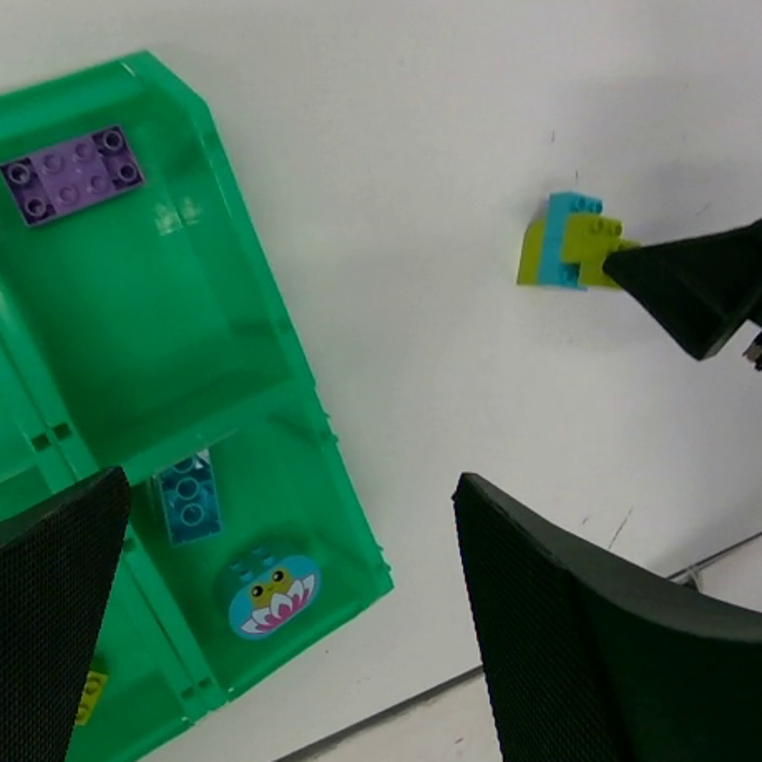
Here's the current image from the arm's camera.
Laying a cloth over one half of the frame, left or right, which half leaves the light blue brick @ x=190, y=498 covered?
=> Left.
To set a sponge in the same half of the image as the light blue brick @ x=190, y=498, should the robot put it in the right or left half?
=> Left.
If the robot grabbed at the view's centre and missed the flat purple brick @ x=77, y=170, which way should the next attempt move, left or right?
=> Left.
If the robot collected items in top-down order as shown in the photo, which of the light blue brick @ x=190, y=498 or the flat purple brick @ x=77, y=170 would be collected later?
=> The light blue brick.
